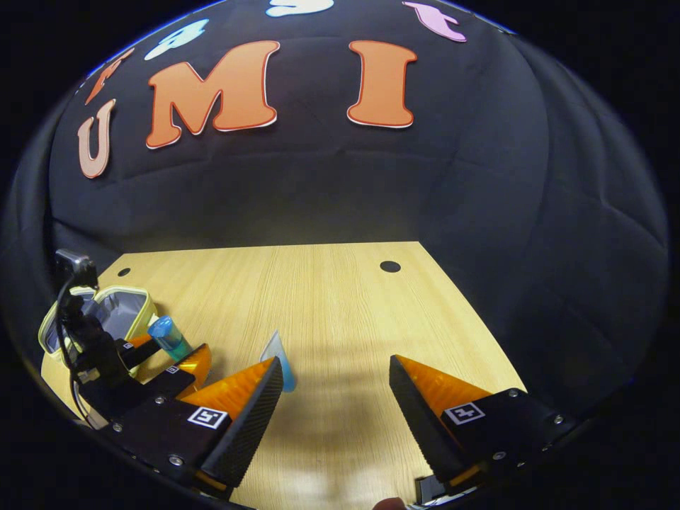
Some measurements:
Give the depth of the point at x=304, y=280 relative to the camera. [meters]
0.523 m.
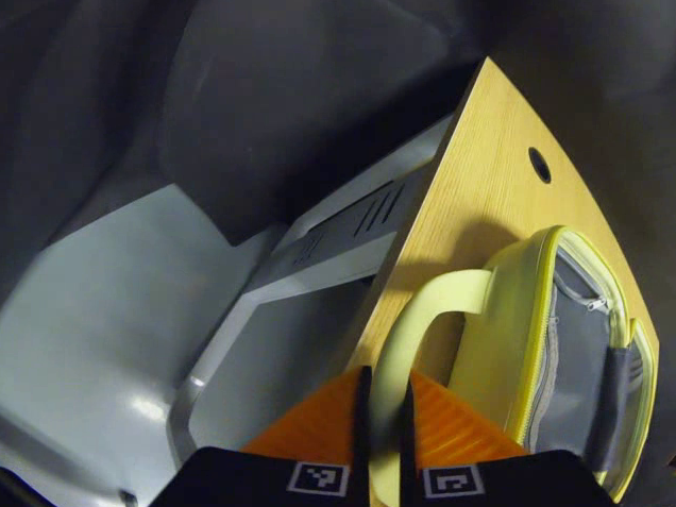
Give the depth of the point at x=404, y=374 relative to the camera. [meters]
0.130 m.
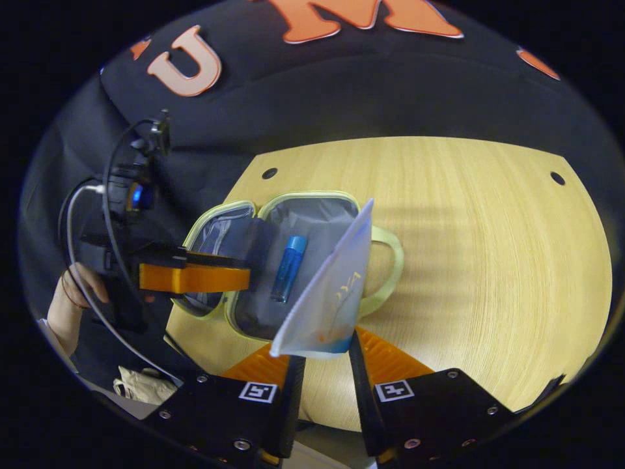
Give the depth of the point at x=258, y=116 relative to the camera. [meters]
0.510 m.
